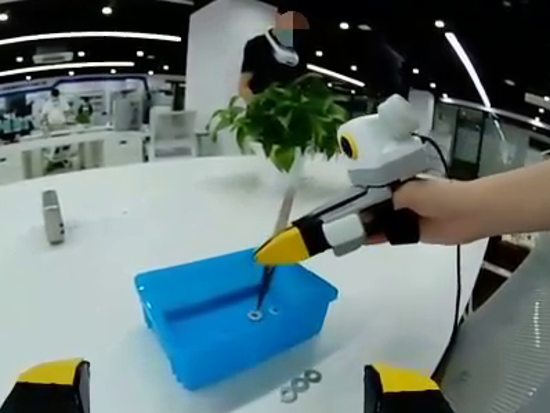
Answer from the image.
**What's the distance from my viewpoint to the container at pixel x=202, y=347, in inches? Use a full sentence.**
The depth of the container at pixel x=202, y=347 is 7.2 inches.

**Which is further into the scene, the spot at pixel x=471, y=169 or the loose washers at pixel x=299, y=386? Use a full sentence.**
From the camera's viewpoint, the farther of the spot at pixel x=471, y=169 and the loose washers at pixel x=299, y=386 is the spot at pixel x=471, y=169.

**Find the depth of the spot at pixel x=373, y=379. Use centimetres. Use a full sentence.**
The spot at pixel x=373, y=379 sits 9.4 centimetres from the camera.

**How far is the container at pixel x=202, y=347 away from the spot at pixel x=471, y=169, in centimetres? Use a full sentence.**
The segment joining the container at pixel x=202, y=347 and the spot at pixel x=471, y=169 has a length of 593.6 centimetres.

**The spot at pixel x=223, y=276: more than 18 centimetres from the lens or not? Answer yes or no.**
Yes

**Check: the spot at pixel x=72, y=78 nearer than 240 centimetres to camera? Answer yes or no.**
No

